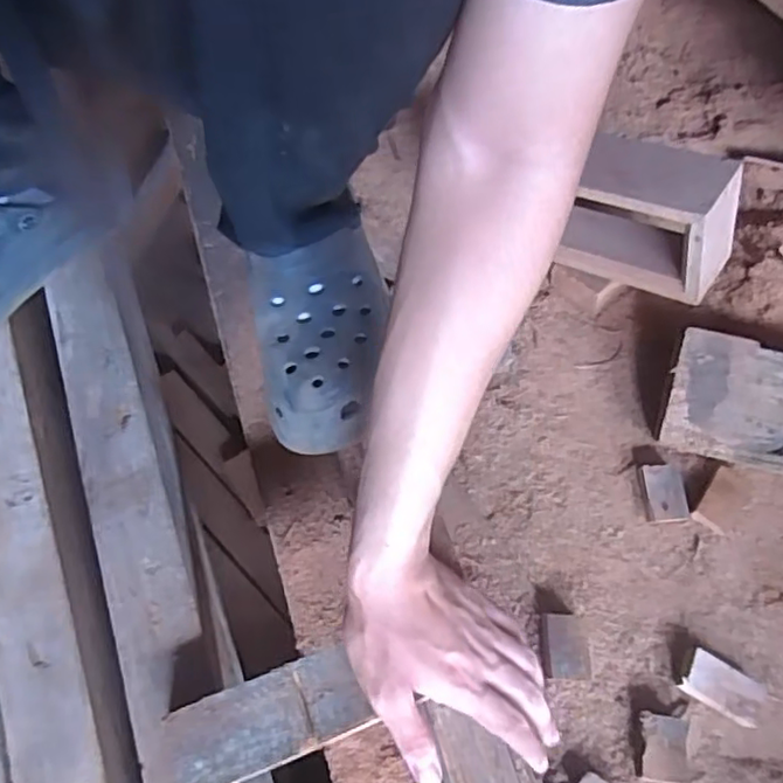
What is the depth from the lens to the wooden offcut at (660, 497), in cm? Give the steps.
Edge pixels: (657, 465), (669, 522)
Physical span parallel to the image plane ~ 7.3 cm
Span in pixels = sqrt((669 - 657)**2 + (522 - 465)**2) = 58 px
Focal length ~ 710 px
Distance = focal length * physical span / span in pixels = 710 * 7.3 / 58 = 89.4 cm
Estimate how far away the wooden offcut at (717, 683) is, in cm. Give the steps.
Edge pixels: (682, 677), (758, 720)
Physical span parallel to the image plane ~ 9.8 cm
Span in pixels = sqrt((758 - 682)**2 + (720 - 677)**2) = 87 px
Distance = focal length * physical span / span in pixels = 710 * 9.8 / 87 = 80.0 cm
